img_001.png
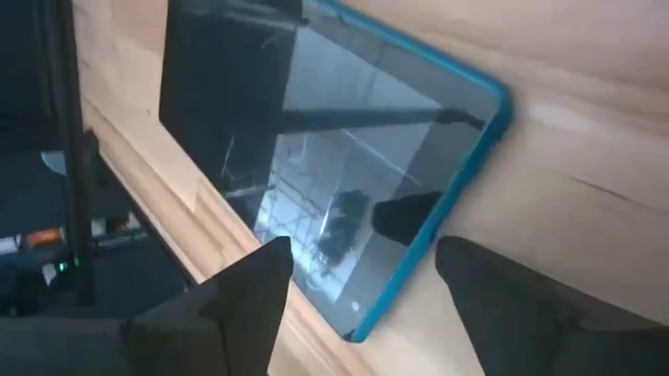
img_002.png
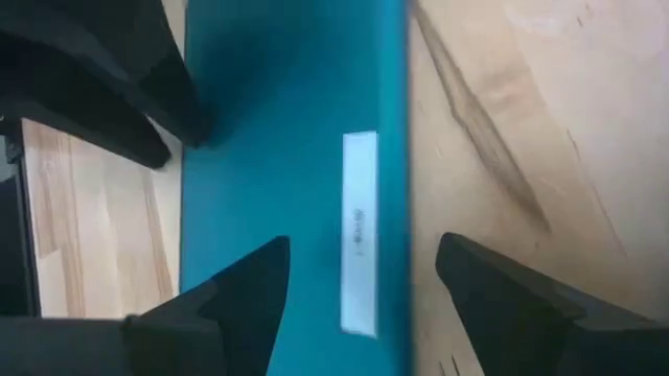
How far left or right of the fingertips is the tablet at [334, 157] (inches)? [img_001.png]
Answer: 0.4 in left
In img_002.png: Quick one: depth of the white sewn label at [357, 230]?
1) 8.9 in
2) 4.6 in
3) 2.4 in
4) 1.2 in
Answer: 2
